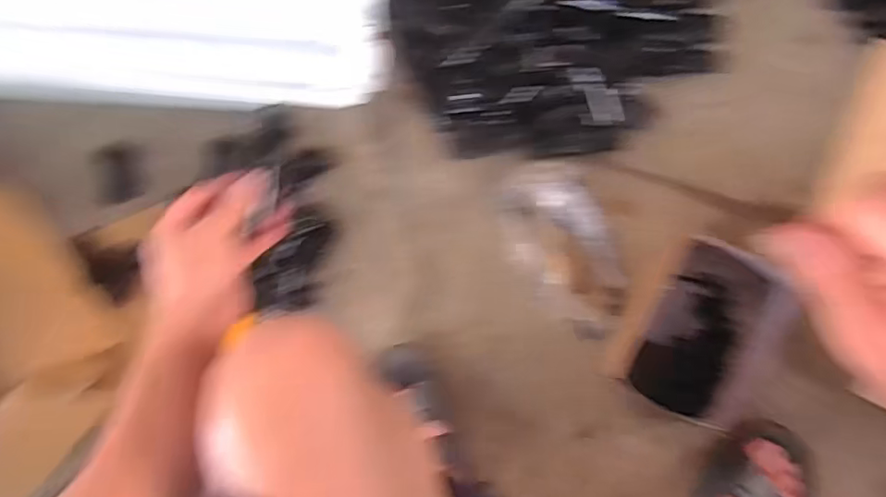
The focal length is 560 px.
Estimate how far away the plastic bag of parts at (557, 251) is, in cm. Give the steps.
Opposite edges: (530, 164), (600, 339)
Physical span ~ 23.7 cm
Span in the image = sqrt((600 - 530)**2 + (339 - 164)**2) = 188 px
Distance from the camera = focal length * physical span / span in the image = 560 * 23.7 / 188 = 70.6 cm
